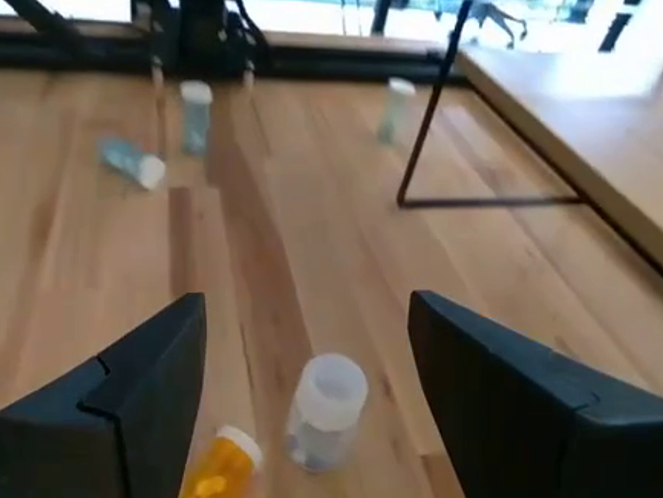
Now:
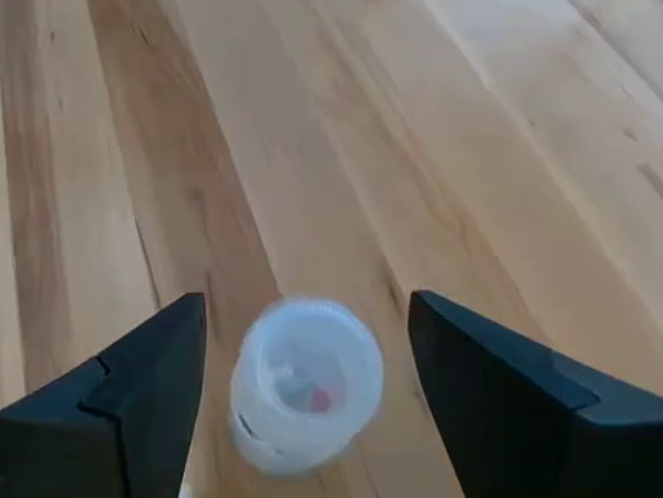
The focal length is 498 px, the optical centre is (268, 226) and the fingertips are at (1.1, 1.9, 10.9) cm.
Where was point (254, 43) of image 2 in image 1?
[318, 237]
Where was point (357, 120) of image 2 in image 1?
[376, 288]
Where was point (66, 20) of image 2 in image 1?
[208, 209]
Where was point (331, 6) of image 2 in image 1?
[366, 220]
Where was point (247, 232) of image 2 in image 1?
[303, 341]
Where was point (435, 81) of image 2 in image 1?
[427, 270]
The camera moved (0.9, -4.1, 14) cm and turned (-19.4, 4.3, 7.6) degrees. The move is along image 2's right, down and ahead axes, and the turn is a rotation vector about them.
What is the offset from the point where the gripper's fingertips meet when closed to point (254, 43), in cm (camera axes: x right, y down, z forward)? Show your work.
In image 1: (318, 237)
Lens distortion: small
With the camera's turn undone = (318, 237) rotated by (19.4, -4.3, -7.6) degrees = (271, 59)
Disparity in x = 271 - 254 = 17 px
Pixels from centre = 271 - 268 = 3 px
Depth = (focal length × move right - pixels from centre × move ahead) / disparity = (498 × 0.9 - 3 × 14) / 17 = (448.2 - 42) / 17 = 406.2 / 17 = 23.9 cm
Right of the camera = (x - centre x) × depth / focal length = (254 - 268) × 23.9 / 498 = -0.7 cm
Down from the camera = (y - centre y) × depth / focal length = (43 - 226) × 23.9 / 498 = -8.8 cm
From the fingertips = (right, down, depth) - fingertips = (-0.7, -8.8, 23.9) - (1.1, 1.9, 10.9) = (-1.8, -10.7, 13.0) cm
Would closing now pinch that exact spot? no
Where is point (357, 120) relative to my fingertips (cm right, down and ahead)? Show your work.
In image 1: (376, 288)
Lens distortion: small, but the parallax is too slight for a reliable depth
Depth by eye ≈ 22.5 cm
Right of the camera = (x - centre x) × depth / focal length = (357 - 268) × 22.5 / 498 = 4.0 cm
Down from the camera = (y - centre y) × depth / focal length = (120 - 226) × 22.5 / 498 = -4.8 cm
From the fingertips = (right, down, depth) - fingertips = (4.0, -4.8, 22.5) - (1.1, 1.9, 10.9) = (2.9, -6.7, 11.6) cm
Would closing now pinch that exact spot? no
